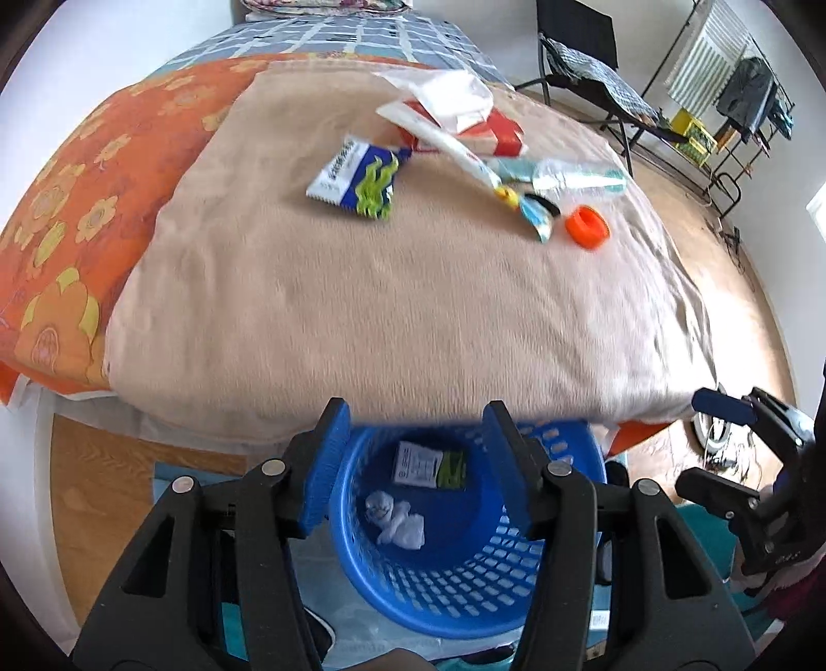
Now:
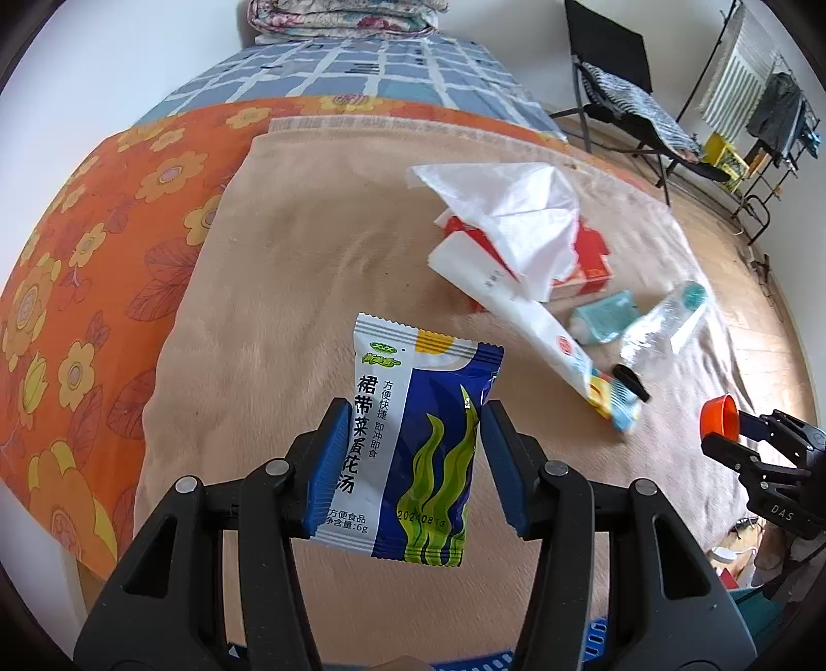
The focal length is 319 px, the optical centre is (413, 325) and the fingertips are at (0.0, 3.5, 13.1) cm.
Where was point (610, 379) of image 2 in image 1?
[520, 193]
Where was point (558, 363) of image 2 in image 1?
[466, 163]
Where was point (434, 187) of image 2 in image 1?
[382, 77]
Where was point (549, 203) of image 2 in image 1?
[466, 92]
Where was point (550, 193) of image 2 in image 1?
[469, 88]
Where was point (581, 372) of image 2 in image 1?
[486, 172]
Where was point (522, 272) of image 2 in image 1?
[442, 122]
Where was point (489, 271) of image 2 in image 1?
[416, 116]
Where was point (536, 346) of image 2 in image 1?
[448, 152]
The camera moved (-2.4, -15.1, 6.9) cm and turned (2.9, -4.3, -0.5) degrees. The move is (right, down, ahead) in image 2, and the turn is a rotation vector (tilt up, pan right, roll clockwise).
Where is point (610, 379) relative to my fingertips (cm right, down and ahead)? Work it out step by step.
Same point in image 1: (520, 193)
Lens distortion: too large to triangulate
Depth by eye: about 20.4 cm
Right of the camera: about 14.8 cm
Down from the camera: about 4.0 cm
From the fingertips = (right, down, depth) - fingertips = (14.8, 4.0, 20.4) - (0.0, 3.5, 13.1) = (14.8, 0.5, 7.3) cm
Between the fingers? no
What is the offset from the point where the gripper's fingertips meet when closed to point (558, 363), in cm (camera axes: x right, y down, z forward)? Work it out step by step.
Same point in image 1: (466, 163)
Lens distortion: too large to triangulate
Depth by eye: about 18.2 cm
Right of the camera: about 8.9 cm
Down from the camera: about 2.3 cm
From the fingertips = (right, down, depth) - fingertips = (8.9, 2.3, 18.2) - (0.0, 3.5, 13.1) = (8.9, -1.2, 5.1) cm
Between the fingers? no
